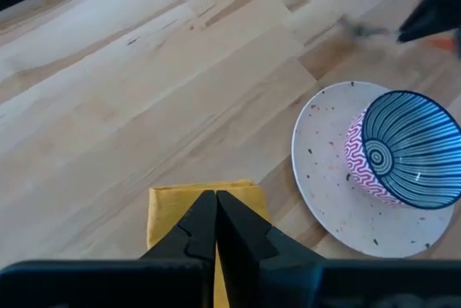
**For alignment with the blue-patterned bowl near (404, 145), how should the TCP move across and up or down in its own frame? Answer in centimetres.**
Right: 22.9 cm, down: 3.9 cm.

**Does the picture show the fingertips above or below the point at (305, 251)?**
Above.

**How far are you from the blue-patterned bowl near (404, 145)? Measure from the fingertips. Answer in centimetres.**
31.0 cm.

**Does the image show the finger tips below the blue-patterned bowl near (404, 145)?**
Yes.

